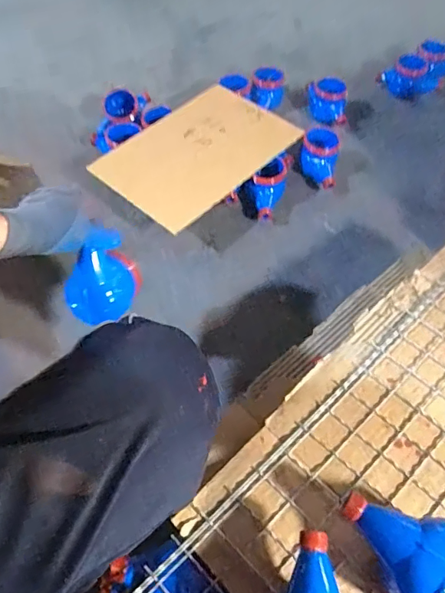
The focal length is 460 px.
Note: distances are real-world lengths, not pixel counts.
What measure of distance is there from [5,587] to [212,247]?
0.70 metres

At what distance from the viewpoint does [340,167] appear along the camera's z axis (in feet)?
3.34

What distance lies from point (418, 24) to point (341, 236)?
1166 millimetres

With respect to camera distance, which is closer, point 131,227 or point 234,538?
point 234,538

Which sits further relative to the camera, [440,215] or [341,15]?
[341,15]

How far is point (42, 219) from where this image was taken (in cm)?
48.5

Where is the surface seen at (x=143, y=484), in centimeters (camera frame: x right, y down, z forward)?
(-4.9, 11.7, 28.4)

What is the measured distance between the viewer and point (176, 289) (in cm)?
83.4

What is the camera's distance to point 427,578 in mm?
374

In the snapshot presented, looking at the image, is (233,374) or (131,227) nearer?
(233,374)

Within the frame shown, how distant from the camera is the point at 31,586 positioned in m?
0.27

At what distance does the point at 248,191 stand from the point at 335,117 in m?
0.34

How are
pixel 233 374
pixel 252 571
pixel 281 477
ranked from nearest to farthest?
pixel 252 571, pixel 281 477, pixel 233 374

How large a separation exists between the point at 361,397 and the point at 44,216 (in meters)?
0.41

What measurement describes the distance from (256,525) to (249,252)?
0.54 m

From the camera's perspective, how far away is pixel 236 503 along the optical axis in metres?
0.47

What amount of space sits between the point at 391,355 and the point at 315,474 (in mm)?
179

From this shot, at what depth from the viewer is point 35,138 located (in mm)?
1179

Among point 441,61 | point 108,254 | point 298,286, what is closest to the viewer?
point 108,254

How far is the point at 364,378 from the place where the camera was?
1.810ft

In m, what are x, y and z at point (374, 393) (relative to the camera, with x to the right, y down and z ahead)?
(0.179, 0.115, 0.542)

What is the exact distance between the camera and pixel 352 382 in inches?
21.65

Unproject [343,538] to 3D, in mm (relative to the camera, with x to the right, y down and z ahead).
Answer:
(120, 242, 456)
